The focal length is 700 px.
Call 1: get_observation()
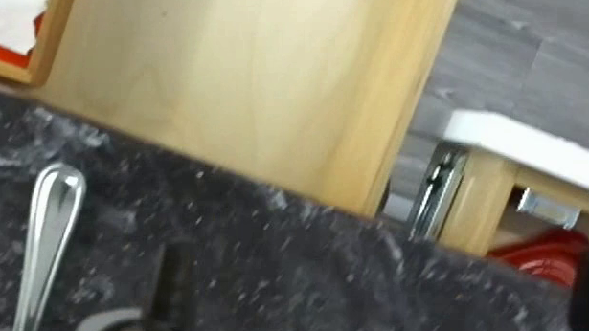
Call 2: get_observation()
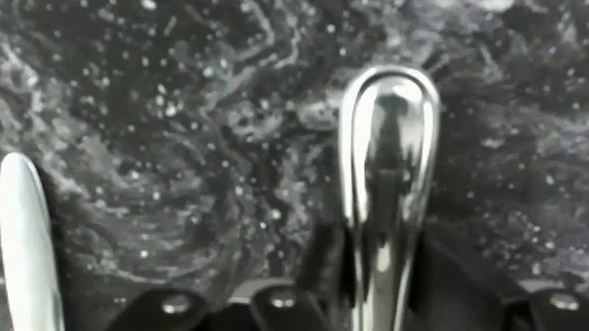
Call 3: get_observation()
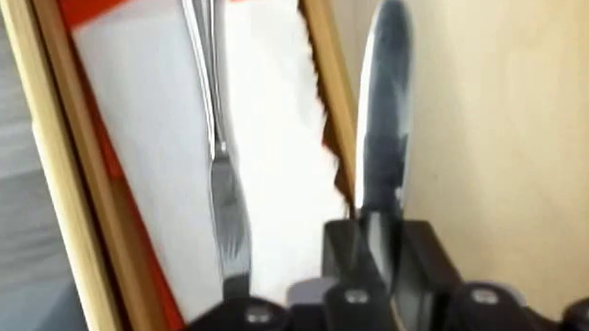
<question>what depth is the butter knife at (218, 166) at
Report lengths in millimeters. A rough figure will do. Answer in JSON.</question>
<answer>{"answer_mm": 429}</answer>
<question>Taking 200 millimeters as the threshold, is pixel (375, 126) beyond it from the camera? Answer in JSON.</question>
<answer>{"answer": false}</answer>
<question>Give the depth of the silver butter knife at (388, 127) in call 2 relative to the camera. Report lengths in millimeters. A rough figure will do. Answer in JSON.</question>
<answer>{"answer_mm": 158}</answer>
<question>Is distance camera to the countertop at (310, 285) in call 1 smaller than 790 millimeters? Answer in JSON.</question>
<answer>{"answer": true}</answer>
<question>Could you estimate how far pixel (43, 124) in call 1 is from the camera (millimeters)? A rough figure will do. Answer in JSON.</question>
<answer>{"answer_mm": 301}</answer>
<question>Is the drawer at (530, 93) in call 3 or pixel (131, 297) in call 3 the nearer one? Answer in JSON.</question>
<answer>{"answer": "pixel (131, 297) in call 3"}</answer>
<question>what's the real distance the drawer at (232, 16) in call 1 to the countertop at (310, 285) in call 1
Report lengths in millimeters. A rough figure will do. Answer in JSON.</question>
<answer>{"answer_mm": 209}</answer>
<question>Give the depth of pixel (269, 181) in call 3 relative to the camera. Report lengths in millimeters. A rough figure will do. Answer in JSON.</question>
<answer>{"answer_mm": 436}</answer>
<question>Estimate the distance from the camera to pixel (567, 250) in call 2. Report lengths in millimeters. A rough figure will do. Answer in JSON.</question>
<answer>{"answer_mm": 173}</answer>
